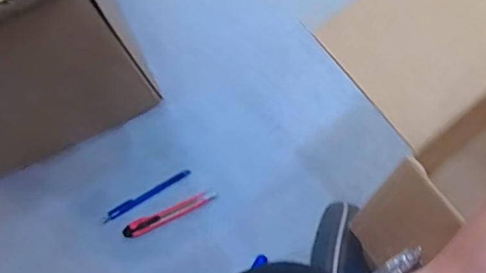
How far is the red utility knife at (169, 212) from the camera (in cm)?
70.7
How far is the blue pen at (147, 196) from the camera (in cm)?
71.7
